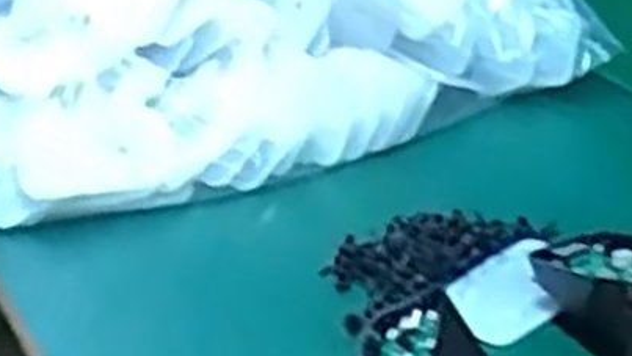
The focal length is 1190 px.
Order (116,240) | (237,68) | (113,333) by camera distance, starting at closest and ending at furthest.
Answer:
(113,333) < (116,240) < (237,68)

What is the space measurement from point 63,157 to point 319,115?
0.122m

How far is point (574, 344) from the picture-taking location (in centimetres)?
46.7

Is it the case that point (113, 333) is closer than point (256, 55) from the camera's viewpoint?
Yes

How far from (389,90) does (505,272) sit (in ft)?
0.487

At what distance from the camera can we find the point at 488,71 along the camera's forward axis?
0.638m

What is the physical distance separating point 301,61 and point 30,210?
161mm

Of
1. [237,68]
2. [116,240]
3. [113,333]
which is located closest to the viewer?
[113,333]

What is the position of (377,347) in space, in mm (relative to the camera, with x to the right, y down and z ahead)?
(22, 61, 432)

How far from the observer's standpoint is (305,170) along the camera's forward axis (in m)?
0.592

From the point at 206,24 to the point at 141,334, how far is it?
189 mm

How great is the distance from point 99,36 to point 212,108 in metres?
0.071

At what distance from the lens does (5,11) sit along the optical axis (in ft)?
2.143

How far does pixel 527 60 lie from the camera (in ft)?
2.074

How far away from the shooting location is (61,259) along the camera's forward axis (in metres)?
0.551

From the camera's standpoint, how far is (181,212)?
576 mm

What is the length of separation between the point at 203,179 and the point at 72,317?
0.101 metres

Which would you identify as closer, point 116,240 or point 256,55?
point 116,240

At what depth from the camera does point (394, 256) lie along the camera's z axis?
51.9 cm

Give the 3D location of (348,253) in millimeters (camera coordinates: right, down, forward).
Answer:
(14, 32, 519)

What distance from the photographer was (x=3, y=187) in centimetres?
56.5

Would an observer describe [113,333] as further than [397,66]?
No

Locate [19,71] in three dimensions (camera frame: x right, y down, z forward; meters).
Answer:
(-0.145, -0.053, 0.602)
